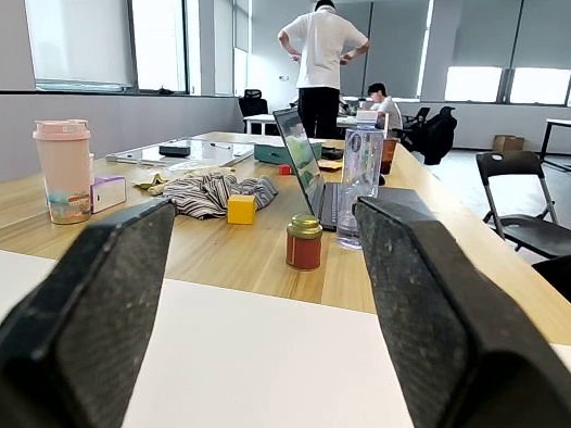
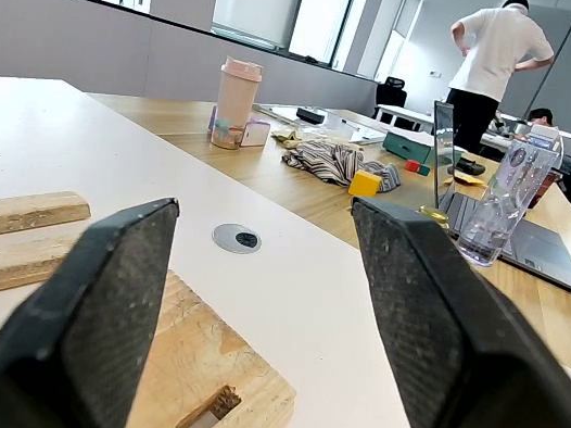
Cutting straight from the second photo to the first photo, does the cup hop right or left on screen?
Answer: left
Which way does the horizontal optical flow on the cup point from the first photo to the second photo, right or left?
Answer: right
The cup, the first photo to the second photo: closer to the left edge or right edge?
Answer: right edge
